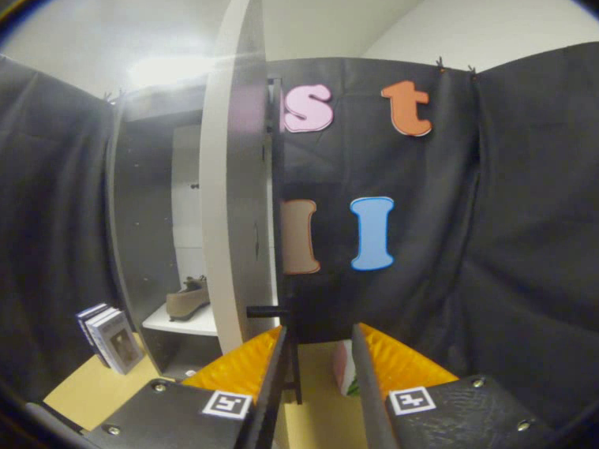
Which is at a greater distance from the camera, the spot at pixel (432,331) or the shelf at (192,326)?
The spot at pixel (432,331).

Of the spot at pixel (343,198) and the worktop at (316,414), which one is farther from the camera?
The spot at pixel (343,198).

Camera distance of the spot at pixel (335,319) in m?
Approximately 0.955 m.

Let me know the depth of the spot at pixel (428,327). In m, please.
Approximately 0.924 m.

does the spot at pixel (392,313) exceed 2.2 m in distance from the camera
No.

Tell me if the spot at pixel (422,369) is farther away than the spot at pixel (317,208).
No.

